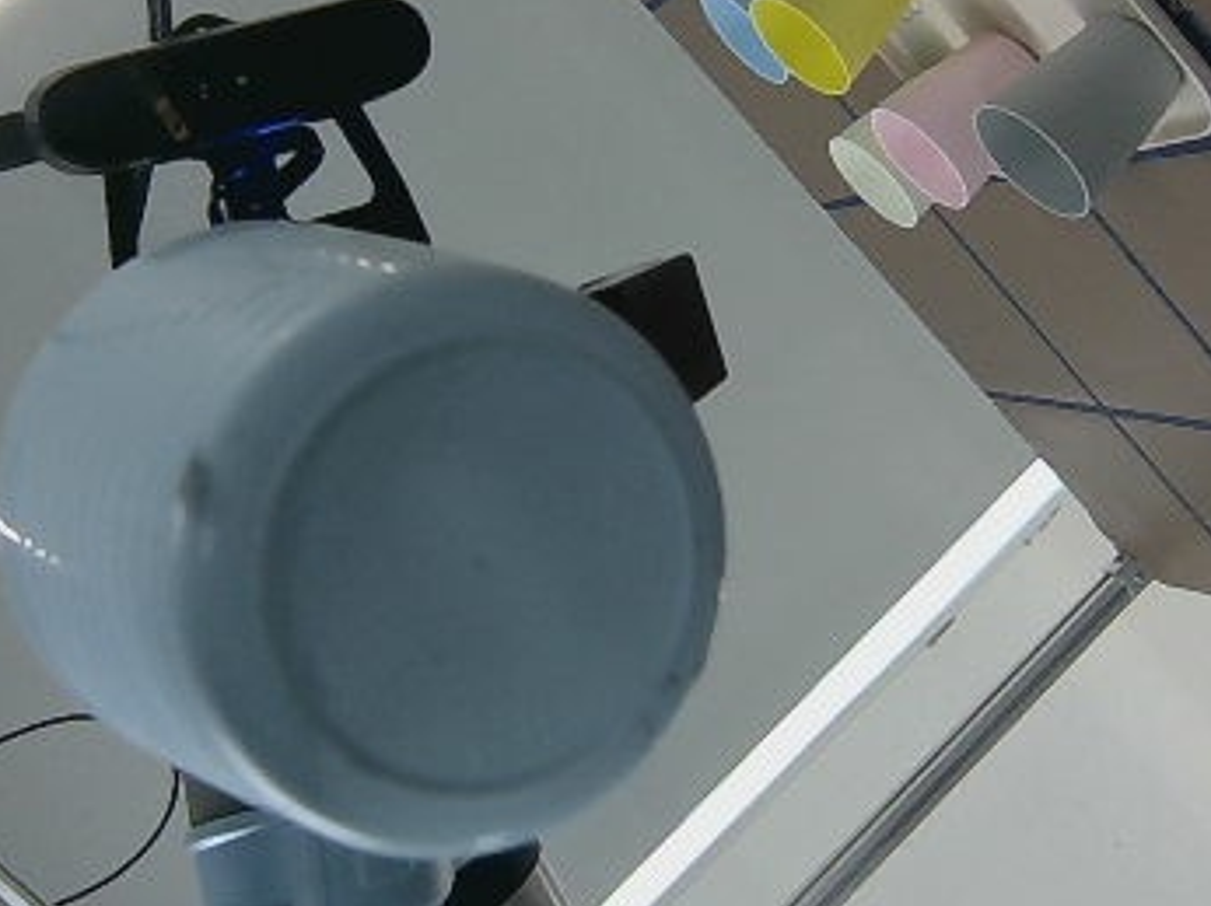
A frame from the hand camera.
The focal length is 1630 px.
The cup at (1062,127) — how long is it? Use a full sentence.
The physical length of the cup at (1062,127) comes to roughly 103 mm.
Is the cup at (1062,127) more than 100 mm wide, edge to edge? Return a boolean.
False
